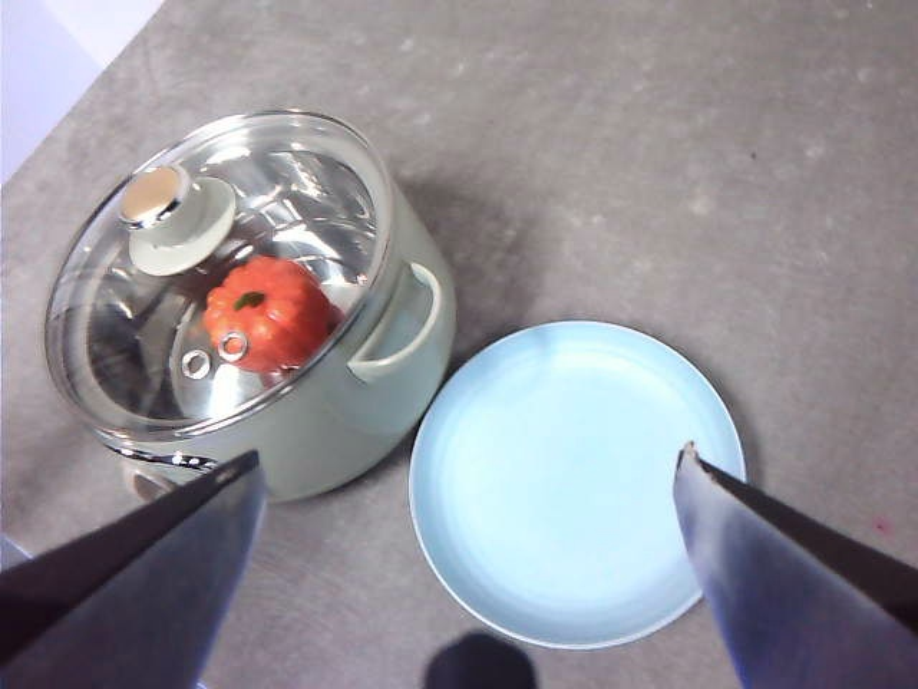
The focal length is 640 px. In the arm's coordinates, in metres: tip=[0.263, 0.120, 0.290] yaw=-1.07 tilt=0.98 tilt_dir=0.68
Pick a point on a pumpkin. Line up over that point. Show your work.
Pumpkin: pixel (266, 312)
Where the gripper would land: (583, 654)
Gap right in the picture: about -0.174 m
Gap up in the picture: about 0.186 m
Picture right, in the arm's axes = (cos(yaw), sin(yaw)) = (cos(-1.07), sin(-1.07)) = (0.480, -0.877)
Picture up, in the arm's axes = (-sin(yaw), cos(yaw)) = (0.877, 0.480)
Move = gap right * picture right + gap up * picture up = -0.174 * (0.480, -0.877) + 0.186 * (0.877, 0.480) = (0.080, 0.242) m
New position = tip + move = (0.263, 0.120) + (0.080, 0.242) = (0.343, 0.362) m
Length of the move = sqrt(0.080^2 + 0.242^2) = 0.255 m
Lined up before moving (within 0.02 m)? 0.255 >= 0.02, so no
